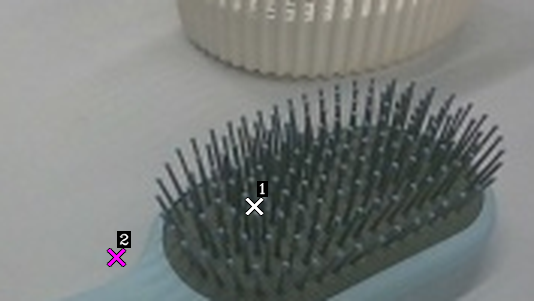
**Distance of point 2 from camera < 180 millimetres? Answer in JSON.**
{"estimate": false}

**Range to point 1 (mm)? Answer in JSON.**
{"estimate_mm": 205}

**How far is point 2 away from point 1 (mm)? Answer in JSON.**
{"estimate_mm": 54}

